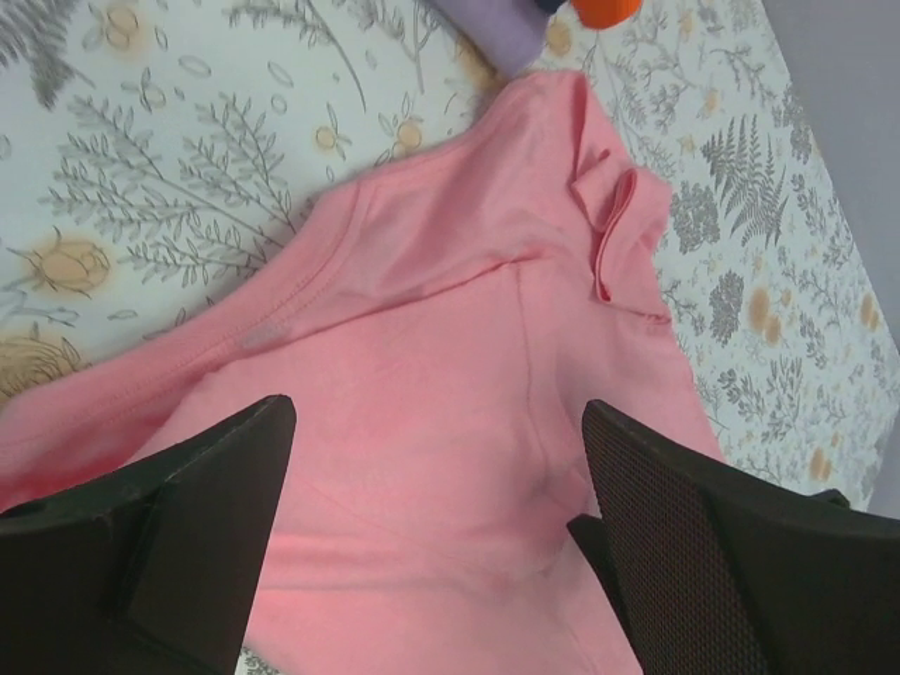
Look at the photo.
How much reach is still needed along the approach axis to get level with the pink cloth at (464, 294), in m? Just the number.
0.108
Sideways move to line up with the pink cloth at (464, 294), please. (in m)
right: 0.013
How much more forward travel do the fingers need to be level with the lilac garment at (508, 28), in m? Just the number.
0.192
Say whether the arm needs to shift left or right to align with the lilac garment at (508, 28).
right
